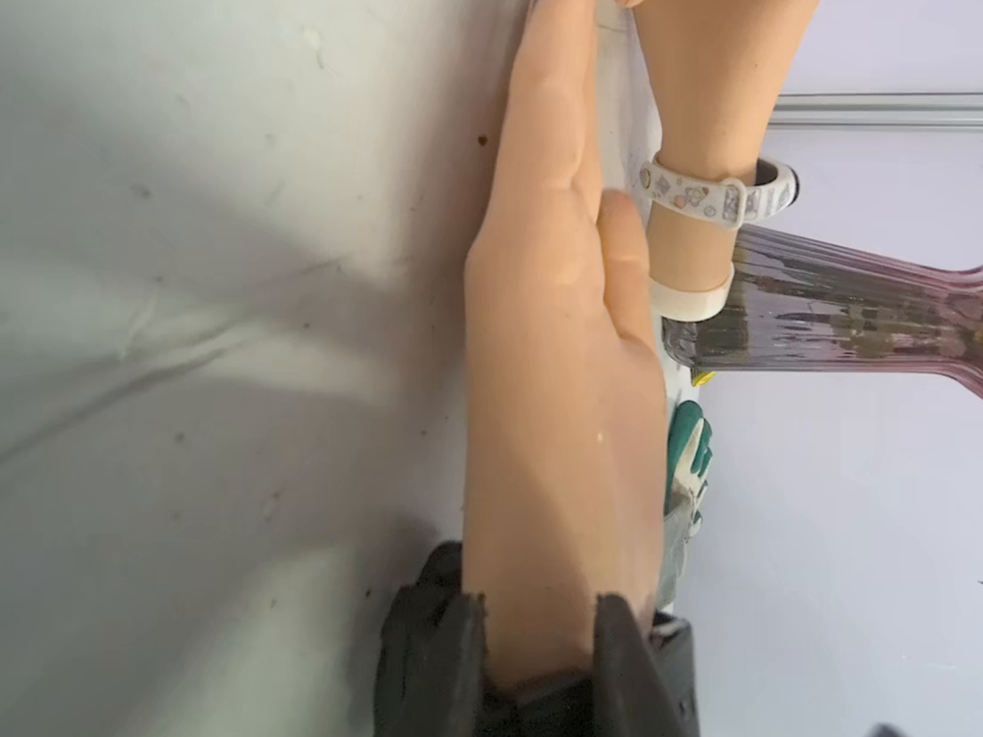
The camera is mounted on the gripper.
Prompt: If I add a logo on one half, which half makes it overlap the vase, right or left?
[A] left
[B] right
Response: B

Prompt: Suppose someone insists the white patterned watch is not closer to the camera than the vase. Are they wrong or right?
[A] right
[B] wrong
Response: B

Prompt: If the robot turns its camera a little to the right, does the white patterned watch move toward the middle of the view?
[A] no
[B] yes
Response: B

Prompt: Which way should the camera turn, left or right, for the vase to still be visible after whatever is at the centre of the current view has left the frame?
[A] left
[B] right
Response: B

